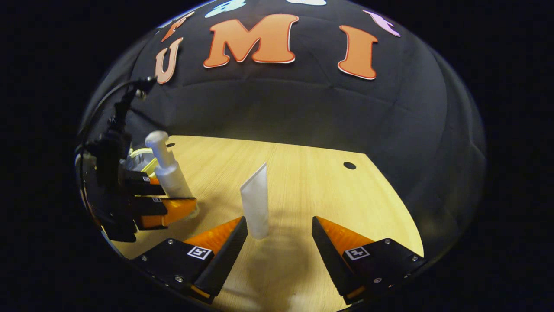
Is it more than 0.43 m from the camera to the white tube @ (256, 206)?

Nope.

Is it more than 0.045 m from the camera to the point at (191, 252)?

Yep.

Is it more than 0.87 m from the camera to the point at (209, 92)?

Nope.

